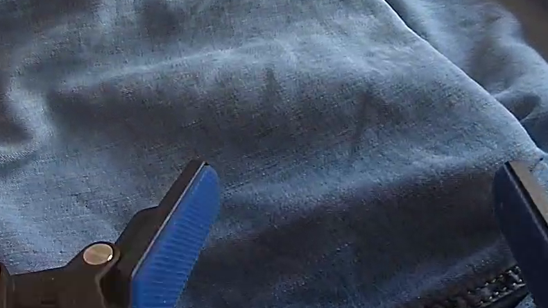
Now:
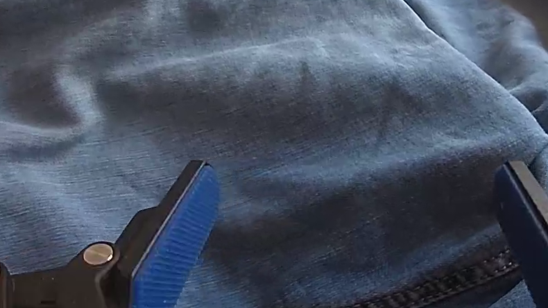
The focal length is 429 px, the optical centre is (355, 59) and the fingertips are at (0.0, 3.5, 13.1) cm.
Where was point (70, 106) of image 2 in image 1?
[21, 121]
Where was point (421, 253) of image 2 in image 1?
[398, 283]
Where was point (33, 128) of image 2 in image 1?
out of view
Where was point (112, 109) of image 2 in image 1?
[66, 122]
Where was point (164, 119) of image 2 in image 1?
[119, 133]
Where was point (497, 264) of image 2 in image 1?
[482, 294]
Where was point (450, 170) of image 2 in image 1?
[429, 191]
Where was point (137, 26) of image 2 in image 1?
[88, 32]
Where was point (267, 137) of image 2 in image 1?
[228, 152]
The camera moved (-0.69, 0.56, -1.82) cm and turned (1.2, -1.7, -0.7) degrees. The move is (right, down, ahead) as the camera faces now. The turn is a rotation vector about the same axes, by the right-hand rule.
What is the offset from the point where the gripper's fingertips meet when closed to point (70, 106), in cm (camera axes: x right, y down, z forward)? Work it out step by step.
Same point in image 1: (21, 121)
Lens distortion: too large to triangulate
Depth by eye ≈ 15.3 cm
Right of the camera ≈ -12.2 cm
Down from the camera ≈ 2.0 cm
From the fingertips = (right, down, depth) − fingertips = (-12.2, 2.0, 15.3) − (0.0, 3.5, 13.1) = (-12.2, -1.5, 2.2) cm
Is that point where the fingertips would close? no
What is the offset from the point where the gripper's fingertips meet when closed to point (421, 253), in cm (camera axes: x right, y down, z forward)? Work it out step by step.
Same point in image 1: (398, 283)
Lens distortion: too large to triangulate
Depth by eye ≈ 14.2 cm
Right of the camera ≈ 2.4 cm
Down from the camera ≈ 7.0 cm
From the fingertips = (right, down, depth) − fingertips = (2.4, 7.0, 14.2) − (0.0, 3.5, 13.1) = (2.4, 3.5, 1.1) cm
Is that point where the fingertips would close? no
